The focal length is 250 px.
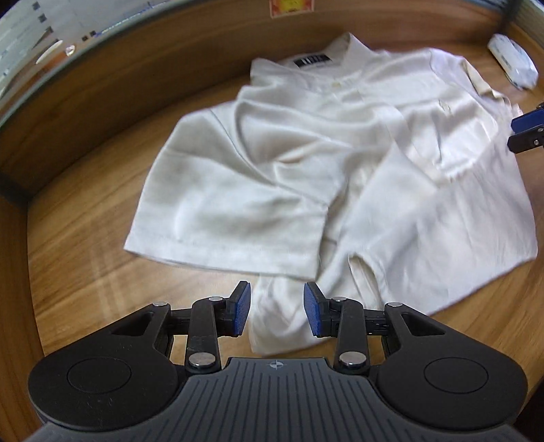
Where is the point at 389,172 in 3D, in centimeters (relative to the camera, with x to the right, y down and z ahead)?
(11.1, -4.7, 22.2)

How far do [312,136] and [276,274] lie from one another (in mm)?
136

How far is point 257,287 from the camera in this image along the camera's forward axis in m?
0.203

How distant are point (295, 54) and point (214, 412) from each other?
38.8 centimetres

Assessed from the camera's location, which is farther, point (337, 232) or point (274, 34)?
point (274, 34)

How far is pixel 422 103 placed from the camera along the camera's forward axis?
0.261 metres

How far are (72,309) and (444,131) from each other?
46.9cm

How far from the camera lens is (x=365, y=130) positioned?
0.800 feet

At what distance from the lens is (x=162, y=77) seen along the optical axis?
0.246 meters

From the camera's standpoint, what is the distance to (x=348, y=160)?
229 millimetres

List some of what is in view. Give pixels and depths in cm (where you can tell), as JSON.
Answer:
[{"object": "white packet", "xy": [513, 62]}, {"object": "wooden table", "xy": [85, 211], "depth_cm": 23.9}, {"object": "white polo shirt", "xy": [307, 163], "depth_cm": 22.7}]

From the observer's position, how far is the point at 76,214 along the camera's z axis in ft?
0.781

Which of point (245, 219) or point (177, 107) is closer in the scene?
point (245, 219)

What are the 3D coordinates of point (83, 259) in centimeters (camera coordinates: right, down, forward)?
(-20.1, 3.9, 21.7)

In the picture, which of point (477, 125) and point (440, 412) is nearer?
point (440, 412)

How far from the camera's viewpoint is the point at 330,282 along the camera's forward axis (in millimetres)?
193

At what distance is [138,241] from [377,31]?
466 millimetres

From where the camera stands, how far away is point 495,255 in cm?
19.2
